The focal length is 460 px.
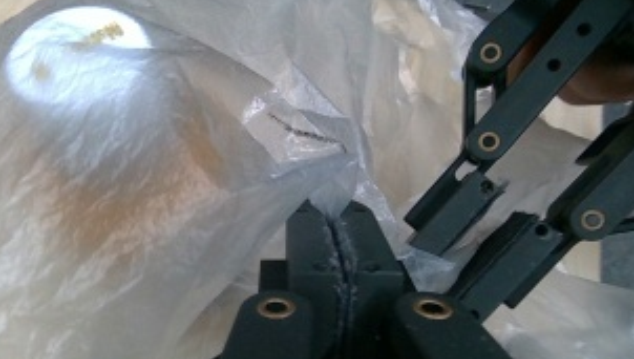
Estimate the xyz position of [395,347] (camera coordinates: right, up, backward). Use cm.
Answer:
(1.2, -2.7, -7.1)

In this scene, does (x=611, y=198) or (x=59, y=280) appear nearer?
(x=611, y=198)

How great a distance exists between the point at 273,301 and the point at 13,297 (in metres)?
0.20

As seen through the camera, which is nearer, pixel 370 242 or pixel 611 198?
pixel 370 242

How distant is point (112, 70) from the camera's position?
225mm

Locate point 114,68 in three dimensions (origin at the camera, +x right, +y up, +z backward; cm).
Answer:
(-10.2, 5.6, -22.5)

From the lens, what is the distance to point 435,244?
0.13 meters

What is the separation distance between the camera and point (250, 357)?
0.199 ft

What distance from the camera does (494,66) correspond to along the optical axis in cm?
13.2

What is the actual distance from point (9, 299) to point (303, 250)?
0.644ft

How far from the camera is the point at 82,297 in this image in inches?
8.06

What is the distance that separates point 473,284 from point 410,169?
6.33 inches

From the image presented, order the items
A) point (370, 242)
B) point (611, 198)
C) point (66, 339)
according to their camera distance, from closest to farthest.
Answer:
point (370, 242) < point (611, 198) < point (66, 339)

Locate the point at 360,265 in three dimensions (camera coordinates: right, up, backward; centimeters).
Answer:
(0.8, -1.6, -8.3)

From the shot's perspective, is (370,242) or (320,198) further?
(320,198)

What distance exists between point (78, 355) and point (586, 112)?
335mm

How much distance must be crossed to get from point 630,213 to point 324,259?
3.54 inches

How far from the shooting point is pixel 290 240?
9.7cm

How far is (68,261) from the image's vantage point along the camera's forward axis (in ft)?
0.70

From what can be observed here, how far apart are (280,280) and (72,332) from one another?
160 mm

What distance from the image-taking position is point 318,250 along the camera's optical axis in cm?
9.1

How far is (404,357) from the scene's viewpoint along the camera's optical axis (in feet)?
0.22

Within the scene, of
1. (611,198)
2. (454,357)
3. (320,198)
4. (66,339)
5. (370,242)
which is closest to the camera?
(454,357)
